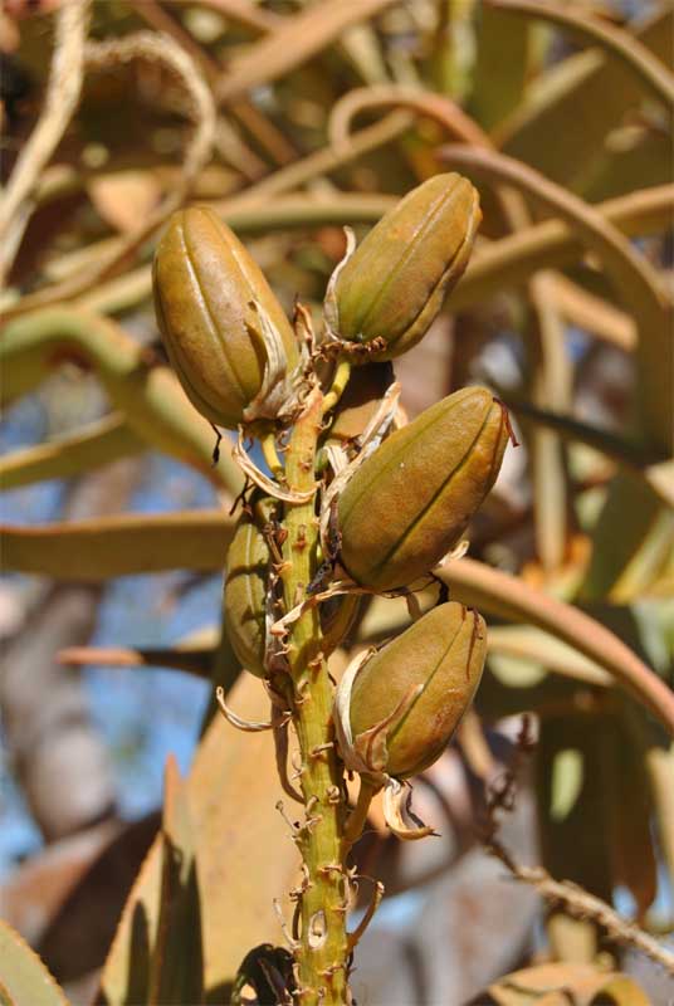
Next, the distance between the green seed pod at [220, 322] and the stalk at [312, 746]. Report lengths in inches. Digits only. 2.4
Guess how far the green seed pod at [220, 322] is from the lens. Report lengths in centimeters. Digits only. 28.3
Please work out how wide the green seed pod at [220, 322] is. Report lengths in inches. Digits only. 0.7
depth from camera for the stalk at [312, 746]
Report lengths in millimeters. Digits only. 269
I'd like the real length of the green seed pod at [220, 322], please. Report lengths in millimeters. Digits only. 31
